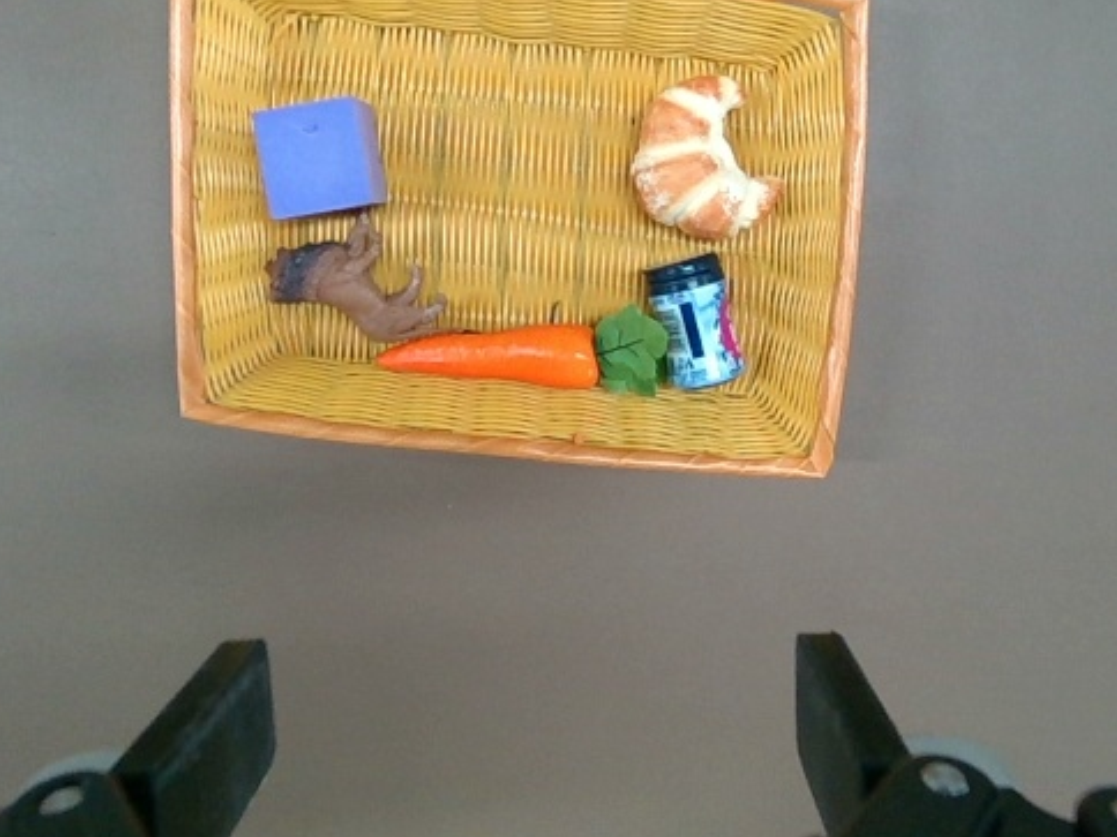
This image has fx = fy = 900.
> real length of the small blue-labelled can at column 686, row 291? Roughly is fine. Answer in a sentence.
The length of the small blue-labelled can at column 686, row 291 is about 8 cm.
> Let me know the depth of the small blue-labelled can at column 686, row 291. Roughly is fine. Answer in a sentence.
Looking through the camera, the small blue-labelled can at column 686, row 291 is about 53 cm away.
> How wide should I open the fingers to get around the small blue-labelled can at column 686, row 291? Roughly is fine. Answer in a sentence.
Edge to edge, the small blue-labelled can at column 686, row 291 spans 4 cm.
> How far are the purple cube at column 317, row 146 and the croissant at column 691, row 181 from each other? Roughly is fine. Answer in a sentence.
The croissant at column 691, row 181 lies at a distance from the purple cube at column 317, row 146 of about 21 cm.
